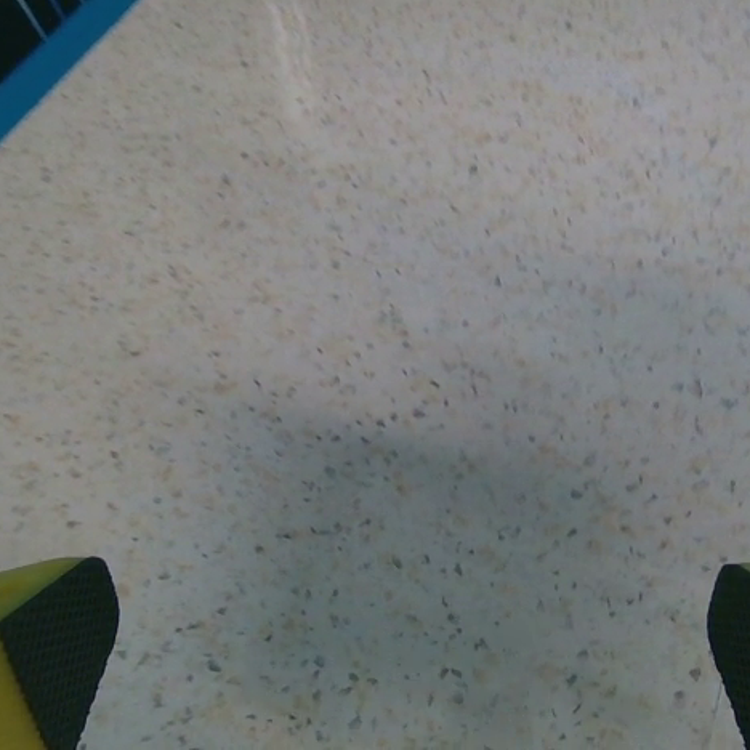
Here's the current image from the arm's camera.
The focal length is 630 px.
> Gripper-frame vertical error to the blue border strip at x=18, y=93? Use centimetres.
5 cm up
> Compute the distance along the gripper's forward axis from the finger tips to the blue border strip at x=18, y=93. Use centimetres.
29 cm
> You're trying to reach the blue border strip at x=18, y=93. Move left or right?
left
